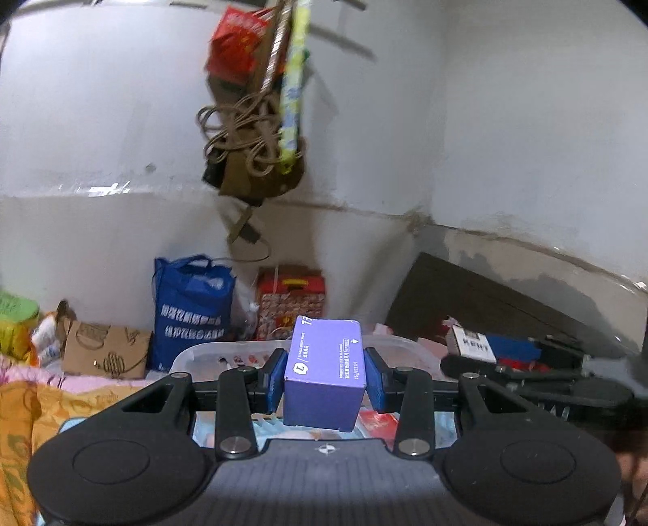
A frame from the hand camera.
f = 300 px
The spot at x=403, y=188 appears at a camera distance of 125.4 centimeters.
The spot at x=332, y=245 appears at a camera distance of 118.8 centimeters.
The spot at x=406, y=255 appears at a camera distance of 139.2 centimeters.
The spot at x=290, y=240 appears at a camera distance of 109.6 centimeters.
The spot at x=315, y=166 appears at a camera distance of 104.1 centimeters.
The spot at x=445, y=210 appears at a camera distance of 128.9 centimeters.
